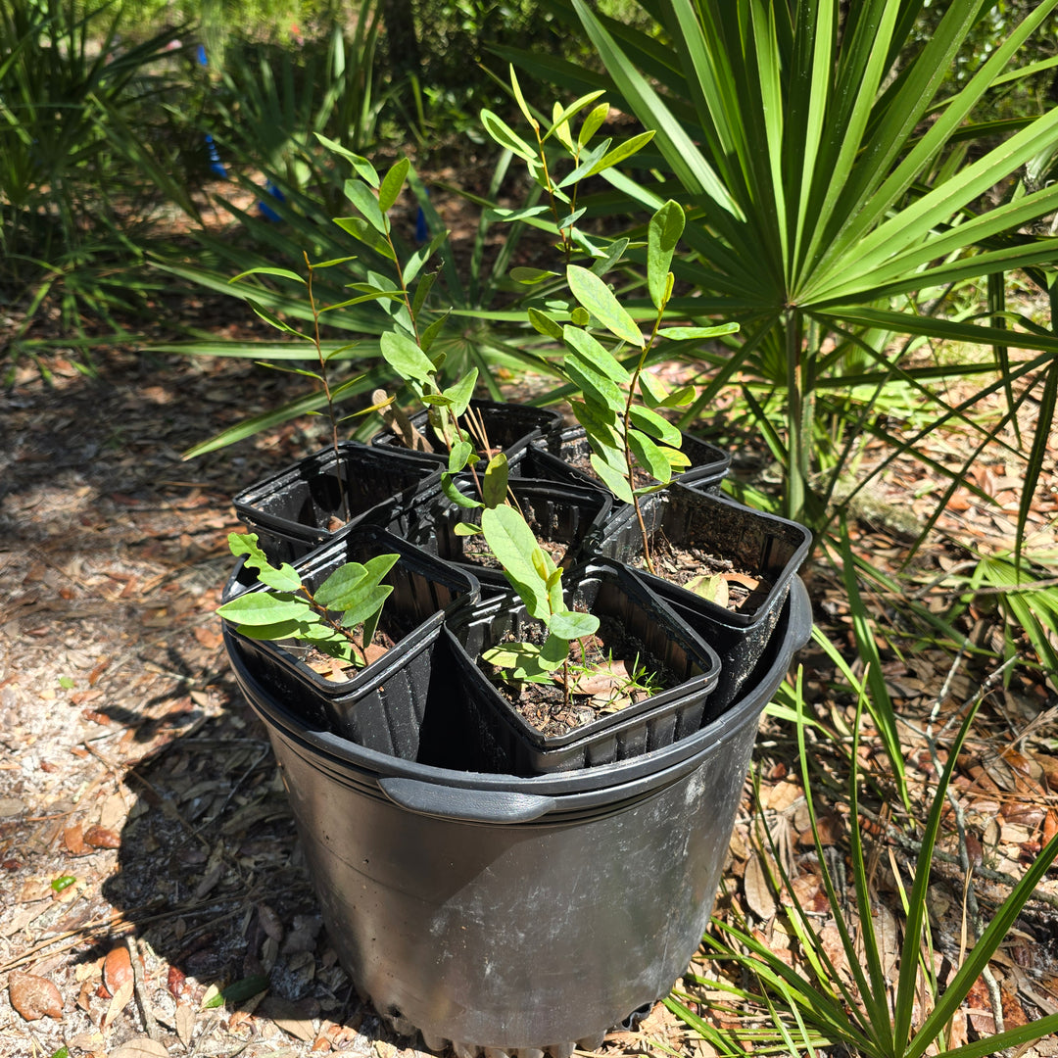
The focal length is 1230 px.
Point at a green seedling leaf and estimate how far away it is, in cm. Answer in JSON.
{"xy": [517, 556], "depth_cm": 59.8}
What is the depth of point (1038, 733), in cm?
98.3
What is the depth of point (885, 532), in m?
1.210
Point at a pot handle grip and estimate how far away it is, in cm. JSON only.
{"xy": [465, 802], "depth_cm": 60.1}
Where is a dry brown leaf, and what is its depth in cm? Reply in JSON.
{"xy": [758, 889], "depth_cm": 88.3}
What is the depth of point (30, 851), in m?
0.920
